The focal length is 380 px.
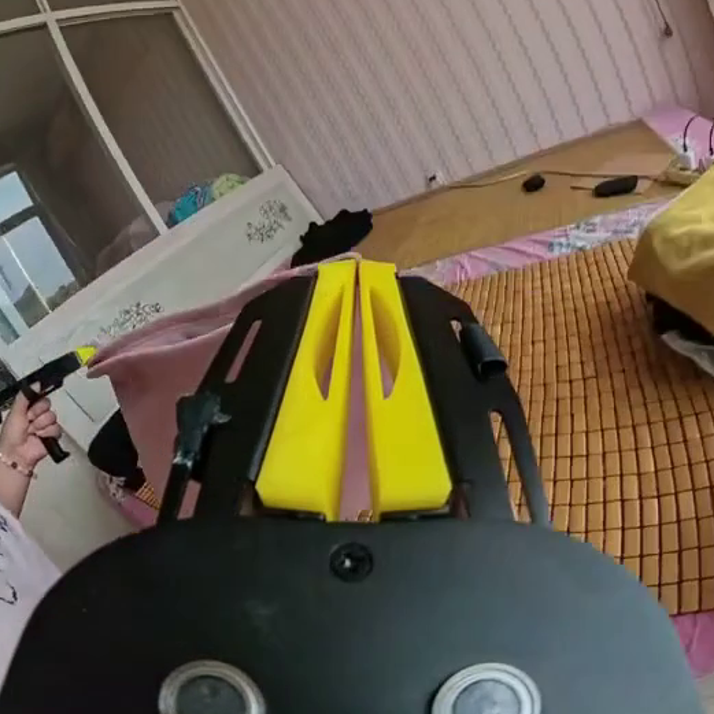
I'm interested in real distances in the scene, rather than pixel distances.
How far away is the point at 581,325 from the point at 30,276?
2007 millimetres

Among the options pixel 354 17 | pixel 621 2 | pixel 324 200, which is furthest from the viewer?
pixel 324 200

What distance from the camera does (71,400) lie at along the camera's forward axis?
1263 millimetres

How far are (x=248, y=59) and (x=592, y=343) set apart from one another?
8.034 ft

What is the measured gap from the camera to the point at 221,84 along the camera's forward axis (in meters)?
1.968

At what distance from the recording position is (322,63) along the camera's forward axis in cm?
175.1

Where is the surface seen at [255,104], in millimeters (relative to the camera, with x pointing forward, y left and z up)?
(2065, 676, 1607)

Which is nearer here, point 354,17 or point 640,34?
point 640,34

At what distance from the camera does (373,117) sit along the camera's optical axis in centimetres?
190.2

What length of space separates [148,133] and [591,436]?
7.950 ft

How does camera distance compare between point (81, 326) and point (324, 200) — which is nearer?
point (81, 326)

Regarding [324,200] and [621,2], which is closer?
[621,2]

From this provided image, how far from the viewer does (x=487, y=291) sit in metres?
1.012

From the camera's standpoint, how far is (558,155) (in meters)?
1.507

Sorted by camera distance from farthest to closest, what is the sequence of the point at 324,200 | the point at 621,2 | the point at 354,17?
the point at 324,200
the point at 354,17
the point at 621,2

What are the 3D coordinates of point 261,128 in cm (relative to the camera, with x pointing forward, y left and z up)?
(218.5, 65.3, 149.5)

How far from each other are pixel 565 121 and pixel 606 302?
1.454 m

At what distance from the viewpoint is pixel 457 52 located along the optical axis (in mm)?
1492

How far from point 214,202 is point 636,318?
1998 millimetres

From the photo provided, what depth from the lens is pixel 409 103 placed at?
5.822ft

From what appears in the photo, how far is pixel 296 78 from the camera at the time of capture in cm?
186.3

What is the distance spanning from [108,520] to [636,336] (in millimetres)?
1950

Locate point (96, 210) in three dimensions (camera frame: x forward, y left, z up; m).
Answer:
(1.534, 1.300, 0.654)
